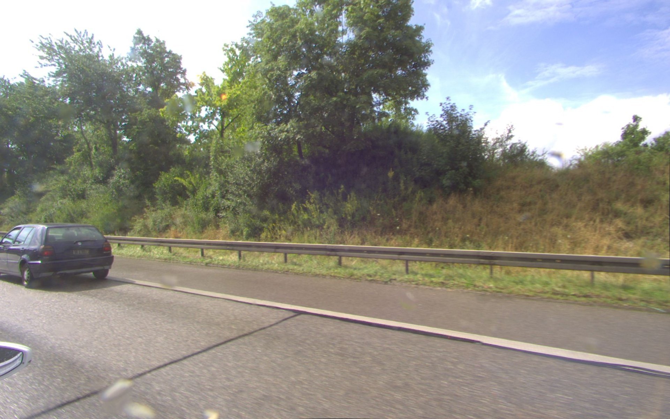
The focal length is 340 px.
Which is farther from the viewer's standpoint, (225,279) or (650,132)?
(650,132)

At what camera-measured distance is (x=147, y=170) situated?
84.6 feet

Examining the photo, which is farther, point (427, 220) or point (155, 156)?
point (155, 156)

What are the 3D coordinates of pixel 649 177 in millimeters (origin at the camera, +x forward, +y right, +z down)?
(12678, 11640, -1360)

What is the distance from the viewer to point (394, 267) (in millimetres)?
9319

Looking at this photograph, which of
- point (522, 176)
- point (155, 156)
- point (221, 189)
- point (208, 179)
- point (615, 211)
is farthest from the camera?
point (155, 156)

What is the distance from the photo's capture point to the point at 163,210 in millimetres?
21033

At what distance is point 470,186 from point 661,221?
579 cm

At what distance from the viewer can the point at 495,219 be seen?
1222 centimetres

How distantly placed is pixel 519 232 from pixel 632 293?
17.4 feet

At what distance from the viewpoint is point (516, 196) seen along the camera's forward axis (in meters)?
13.0

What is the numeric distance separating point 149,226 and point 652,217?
22835 mm

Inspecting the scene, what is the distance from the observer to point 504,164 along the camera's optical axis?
15.4 m

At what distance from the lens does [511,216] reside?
483 inches

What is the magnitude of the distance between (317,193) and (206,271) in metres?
6.52

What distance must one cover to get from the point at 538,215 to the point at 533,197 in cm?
100

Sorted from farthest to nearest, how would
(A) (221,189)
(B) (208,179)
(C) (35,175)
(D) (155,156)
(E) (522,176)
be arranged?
(C) (35,175) > (D) (155,156) > (B) (208,179) > (A) (221,189) > (E) (522,176)

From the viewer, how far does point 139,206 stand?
23.5m

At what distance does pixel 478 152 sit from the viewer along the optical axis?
13430 mm

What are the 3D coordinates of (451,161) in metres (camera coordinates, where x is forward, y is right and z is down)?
(14.03, 4.75, -2.16)

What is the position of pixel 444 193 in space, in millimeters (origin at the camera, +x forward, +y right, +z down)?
(13934, 4429, -880)

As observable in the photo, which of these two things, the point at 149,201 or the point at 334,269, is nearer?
the point at 334,269

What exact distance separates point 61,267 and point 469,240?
37.5 ft
